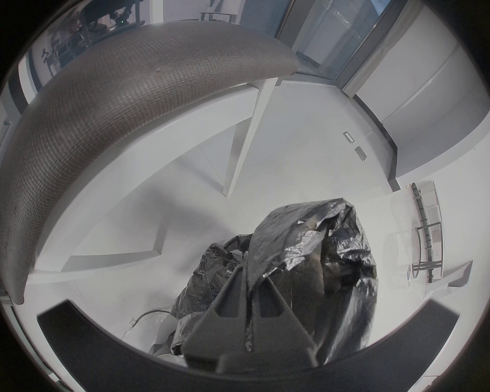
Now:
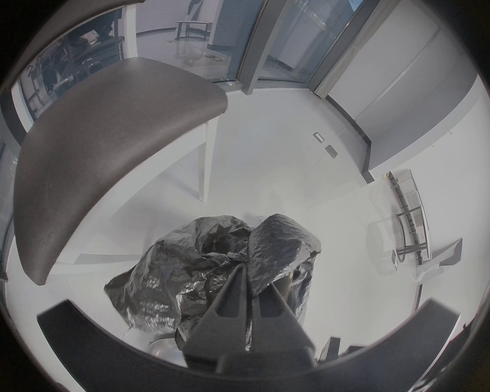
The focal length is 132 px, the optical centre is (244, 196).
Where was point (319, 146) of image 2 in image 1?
[349, 146]
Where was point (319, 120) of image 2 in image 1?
[347, 119]
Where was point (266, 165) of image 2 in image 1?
[296, 161]
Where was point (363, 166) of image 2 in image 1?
[390, 172]
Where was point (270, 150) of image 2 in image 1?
[300, 146]
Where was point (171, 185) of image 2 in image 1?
[192, 175]
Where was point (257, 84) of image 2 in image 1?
[285, 76]
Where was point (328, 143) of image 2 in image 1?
[357, 144]
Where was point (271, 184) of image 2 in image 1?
[300, 183]
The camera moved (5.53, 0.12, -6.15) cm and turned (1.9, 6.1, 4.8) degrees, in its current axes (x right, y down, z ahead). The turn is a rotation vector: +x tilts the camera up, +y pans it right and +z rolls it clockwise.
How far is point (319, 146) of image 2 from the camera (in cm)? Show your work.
Same point in image 1: (349, 146)
Lens distortion: too large to triangulate
Depth ≈ 99.4 cm
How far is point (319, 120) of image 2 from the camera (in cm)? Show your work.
Same point in image 1: (347, 119)
Lens distortion: too large to triangulate
Depth ≈ 122.1 cm
